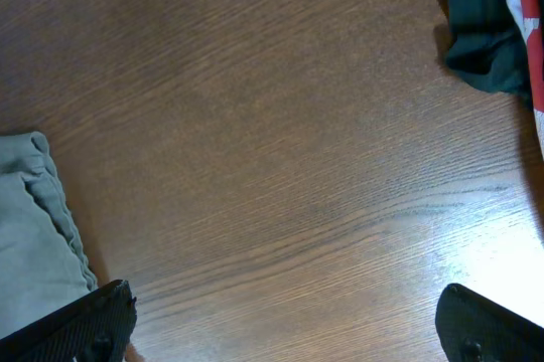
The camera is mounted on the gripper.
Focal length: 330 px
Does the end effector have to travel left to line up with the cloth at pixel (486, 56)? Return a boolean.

false

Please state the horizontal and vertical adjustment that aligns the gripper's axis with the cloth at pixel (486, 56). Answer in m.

It's 0.138 meters right and 0.056 meters up.

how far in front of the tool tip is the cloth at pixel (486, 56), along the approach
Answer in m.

Around 0.168 meters to go.

